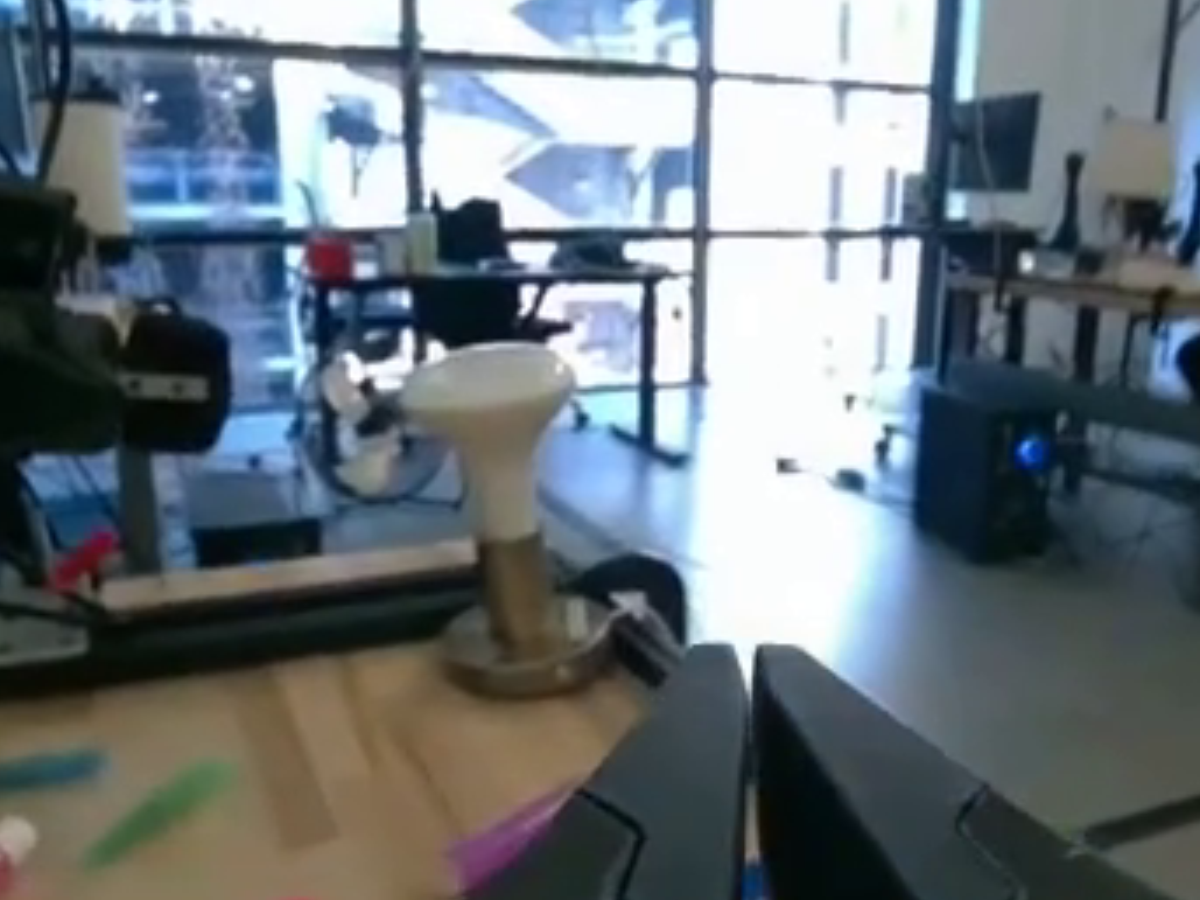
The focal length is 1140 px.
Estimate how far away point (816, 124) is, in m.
4.851
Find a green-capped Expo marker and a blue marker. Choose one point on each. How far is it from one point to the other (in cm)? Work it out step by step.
Green-capped Expo marker: at (201, 779), depth ≈ 51.6 cm
Blue marker: at (47, 768), depth ≈ 52.9 cm
Gap across the image ≈ 7.8 cm
Depth gap = 52.9 - 51.6 = 1.3 cm
Total distance = sqrt(gap across the image^2 + depth gap^2) = sqrt(7.8^2 + 1.3^2) = 7.9 cm
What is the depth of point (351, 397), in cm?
359.0
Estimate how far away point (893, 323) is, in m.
5.031
